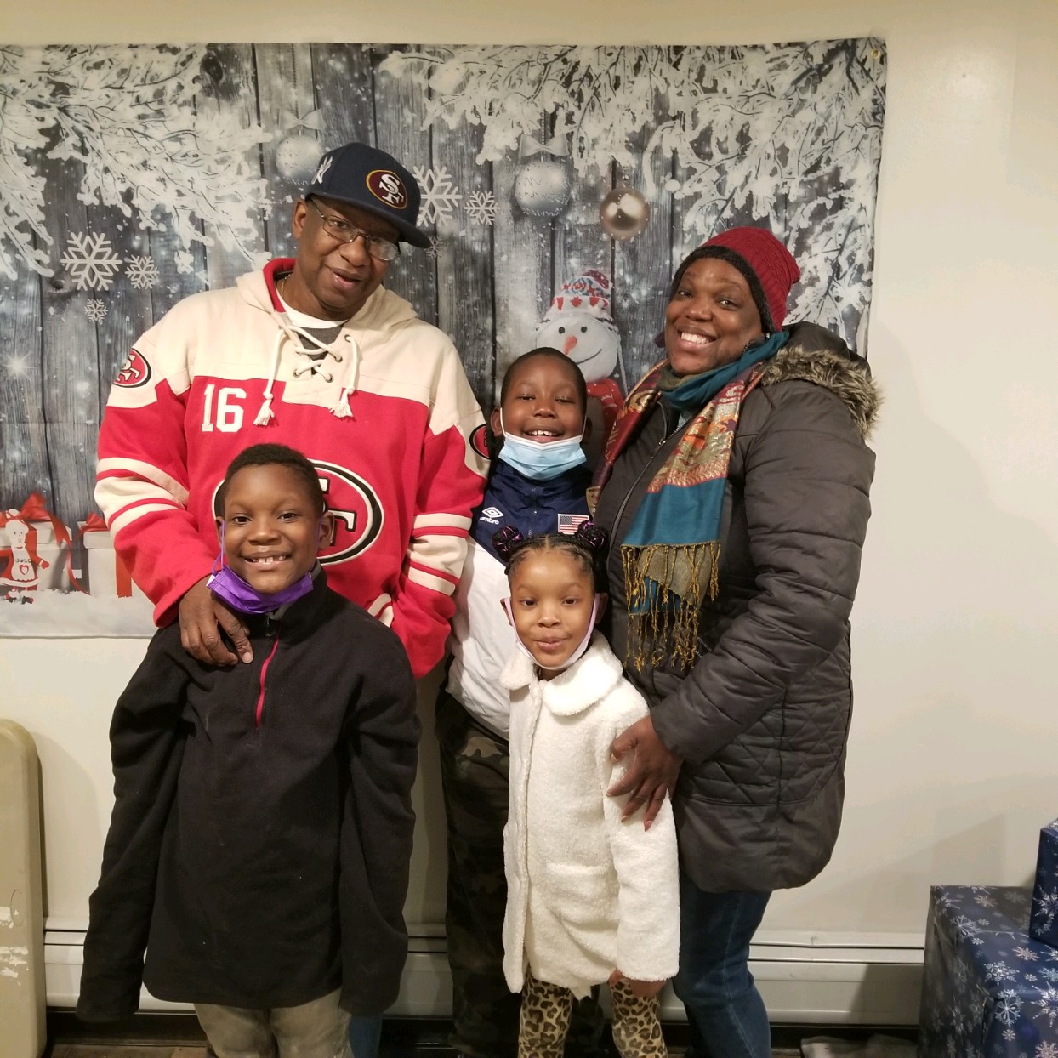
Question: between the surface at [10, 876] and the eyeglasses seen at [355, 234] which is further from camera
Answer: the surface at [10, 876]

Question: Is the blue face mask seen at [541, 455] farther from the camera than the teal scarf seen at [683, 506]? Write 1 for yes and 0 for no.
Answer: 1

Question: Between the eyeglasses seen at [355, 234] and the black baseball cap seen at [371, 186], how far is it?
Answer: 6.9cm

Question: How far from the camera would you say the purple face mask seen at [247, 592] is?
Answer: 147.1cm

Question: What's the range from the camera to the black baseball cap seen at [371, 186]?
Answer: 161.7cm

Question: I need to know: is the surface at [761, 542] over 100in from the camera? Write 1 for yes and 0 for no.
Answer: 0

